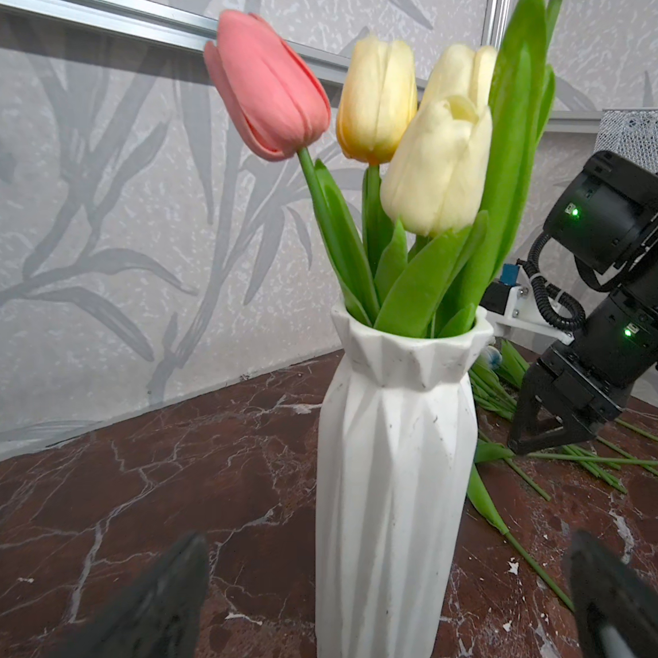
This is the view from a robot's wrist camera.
When swapping the pink tulip @ 271,92 and the cream tulip @ 378,103, which object travels toward the right of the frame: the cream tulip @ 378,103 or the pink tulip @ 271,92?
The pink tulip
After rotating the frame by 180°, which direction from the white ribbed vase, left or right, would you look to find the pink tulip @ 271,92?
Right
With y pointing up, when moving the mouse from the white ribbed vase to the cream tulip @ 378,103, is the vertical offset positive or negative?
Positive
